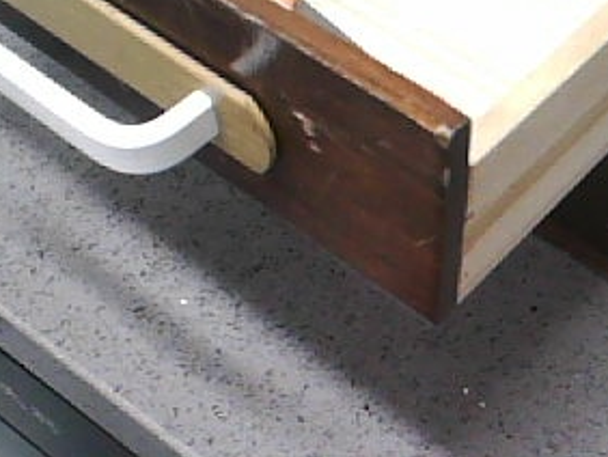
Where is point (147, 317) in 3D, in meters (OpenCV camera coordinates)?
(-0.063, 0.037, 0.438)

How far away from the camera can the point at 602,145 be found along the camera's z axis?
1.068 feet

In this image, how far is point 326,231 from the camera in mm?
310

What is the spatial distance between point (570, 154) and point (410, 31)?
8.1cm

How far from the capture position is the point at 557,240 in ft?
1.48

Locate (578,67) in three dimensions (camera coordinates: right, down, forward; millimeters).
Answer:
(71, -42, 273)

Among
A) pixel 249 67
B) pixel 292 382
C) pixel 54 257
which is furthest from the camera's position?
pixel 54 257

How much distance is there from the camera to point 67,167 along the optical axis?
494 mm

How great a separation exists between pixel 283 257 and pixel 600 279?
13.5 cm

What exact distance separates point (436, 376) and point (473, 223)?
151 mm

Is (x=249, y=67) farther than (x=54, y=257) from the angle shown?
No

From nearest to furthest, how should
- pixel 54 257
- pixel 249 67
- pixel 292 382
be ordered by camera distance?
pixel 249 67 → pixel 292 382 → pixel 54 257

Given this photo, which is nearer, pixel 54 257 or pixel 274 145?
pixel 274 145

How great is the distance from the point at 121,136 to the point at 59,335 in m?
0.16

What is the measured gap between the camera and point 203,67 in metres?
0.30

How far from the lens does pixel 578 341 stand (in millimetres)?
422

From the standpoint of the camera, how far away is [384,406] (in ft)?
1.33

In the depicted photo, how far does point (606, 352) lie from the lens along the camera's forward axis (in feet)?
1.37

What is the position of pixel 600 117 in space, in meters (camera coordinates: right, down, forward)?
(0.087, -0.033, 0.309)

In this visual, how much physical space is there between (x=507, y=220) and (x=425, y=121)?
0.221ft

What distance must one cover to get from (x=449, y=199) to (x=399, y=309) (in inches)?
7.23

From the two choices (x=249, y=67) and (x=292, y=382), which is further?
(x=292, y=382)

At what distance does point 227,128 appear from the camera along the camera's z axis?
30.4cm
